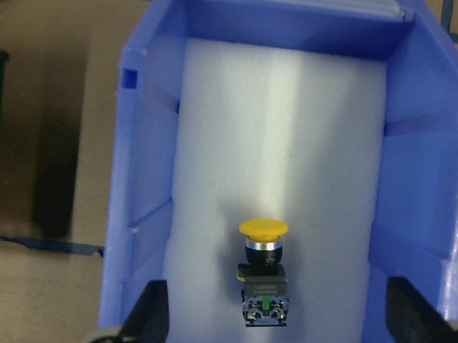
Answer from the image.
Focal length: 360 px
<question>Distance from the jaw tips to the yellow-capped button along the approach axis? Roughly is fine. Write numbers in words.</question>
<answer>Twelve centimetres.</answer>
